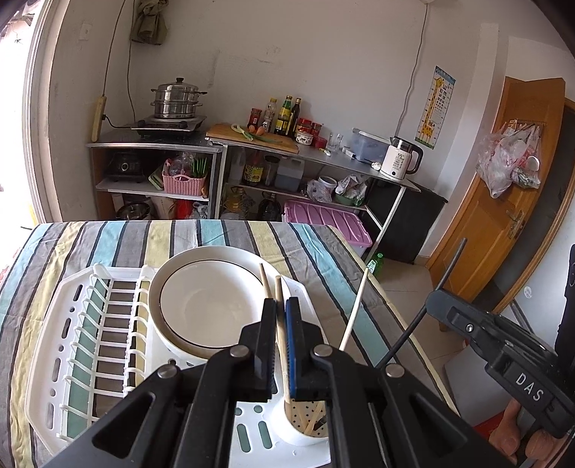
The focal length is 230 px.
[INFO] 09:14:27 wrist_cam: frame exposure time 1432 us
<question>What distance is point (463, 150) from the camera at? [cm]</question>
<answer>Approx. 139.5 cm</answer>
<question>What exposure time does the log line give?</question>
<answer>The log line gives an exposure time of 1432 us.</answer>
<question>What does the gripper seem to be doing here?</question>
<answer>It seems to be handling the thin sticks or utensils standing in a white holder at the dish rack.</answer>
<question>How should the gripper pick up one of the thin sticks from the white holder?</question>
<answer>Close the jaws gently around the upper part of one stick and lift it straight up so the holder doesn't tip over.</answer>
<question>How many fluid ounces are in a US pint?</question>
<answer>16 fluid ounces</answer>
<question>How far away from the viewer does the round perforated white cup seen at (302, 423) sit? [cm]</question>
<answer>Approx. 14.7 cm</answer>
<question>Quick one: depth of the chopping board seen at (275, 144)? [cm]</question>
<answer>Approx. 101.5 cm</answer>
<question>Which object, the striped desk seen at (215, 233) or the dish rack seen at (93, 347), has more distance to the camera?</question>
<answer>The striped desk</answer>
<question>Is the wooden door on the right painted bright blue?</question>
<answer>No, the door is a brown wood colour.</answer>
